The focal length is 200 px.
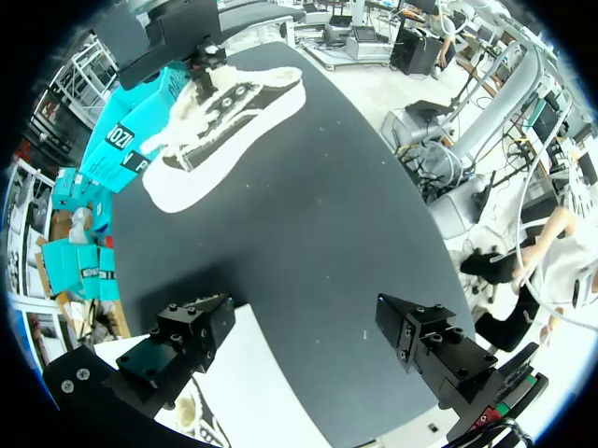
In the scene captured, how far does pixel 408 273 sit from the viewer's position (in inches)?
11.28

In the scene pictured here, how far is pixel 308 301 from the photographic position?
28.3 cm

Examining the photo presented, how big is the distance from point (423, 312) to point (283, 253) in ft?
0.802

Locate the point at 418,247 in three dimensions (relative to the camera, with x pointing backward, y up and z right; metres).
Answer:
(-0.296, -0.030, 0.191)

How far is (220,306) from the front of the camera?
0.084 m

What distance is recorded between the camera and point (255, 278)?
0.965ft

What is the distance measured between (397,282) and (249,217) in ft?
0.861

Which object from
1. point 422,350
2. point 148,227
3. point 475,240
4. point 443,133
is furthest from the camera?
point 475,240

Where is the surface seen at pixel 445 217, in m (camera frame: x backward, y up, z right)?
(-0.850, 0.070, 0.733)

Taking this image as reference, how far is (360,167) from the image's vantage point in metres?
0.332

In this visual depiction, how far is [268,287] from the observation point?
290 mm

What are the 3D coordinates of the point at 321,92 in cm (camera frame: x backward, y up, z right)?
(-38.6, 32.7, 3.9)

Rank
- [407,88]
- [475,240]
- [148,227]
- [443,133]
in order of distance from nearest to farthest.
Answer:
[148,227], [443,133], [475,240], [407,88]

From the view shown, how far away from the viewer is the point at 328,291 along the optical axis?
28.5cm

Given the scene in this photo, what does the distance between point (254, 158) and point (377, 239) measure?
263 mm

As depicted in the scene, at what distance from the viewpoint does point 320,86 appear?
39.4 centimetres

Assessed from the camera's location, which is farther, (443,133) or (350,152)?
(443,133)

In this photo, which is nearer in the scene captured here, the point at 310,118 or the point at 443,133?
the point at 310,118

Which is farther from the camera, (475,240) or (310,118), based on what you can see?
(475,240)

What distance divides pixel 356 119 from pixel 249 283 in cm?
37.7

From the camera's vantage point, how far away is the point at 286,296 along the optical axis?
286mm

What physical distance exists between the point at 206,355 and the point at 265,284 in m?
0.232

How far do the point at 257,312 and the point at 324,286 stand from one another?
0.112 meters
